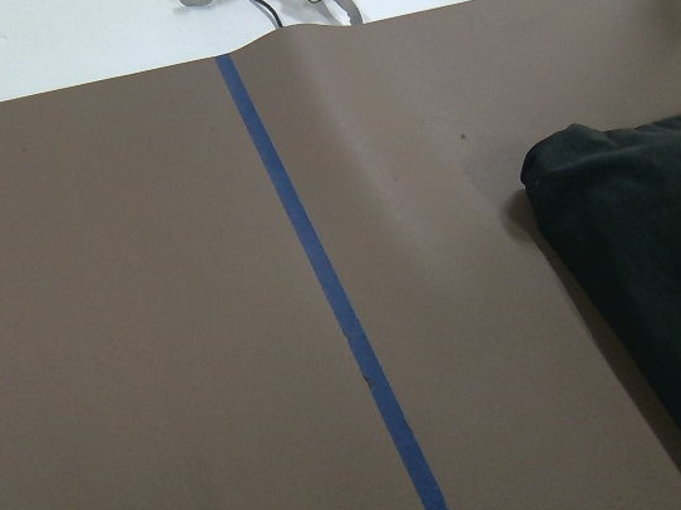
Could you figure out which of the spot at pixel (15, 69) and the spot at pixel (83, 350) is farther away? That's the spot at pixel (15, 69).
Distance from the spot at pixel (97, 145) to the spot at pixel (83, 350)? That's roughly 0.126 meters.
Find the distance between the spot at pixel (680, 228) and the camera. Close to 0.317 meters.
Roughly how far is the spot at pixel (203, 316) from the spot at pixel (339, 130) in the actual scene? About 0.144 meters.
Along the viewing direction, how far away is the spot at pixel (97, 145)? It's 0.335 meters away.
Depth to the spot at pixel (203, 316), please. The depth is 0.289 meters.
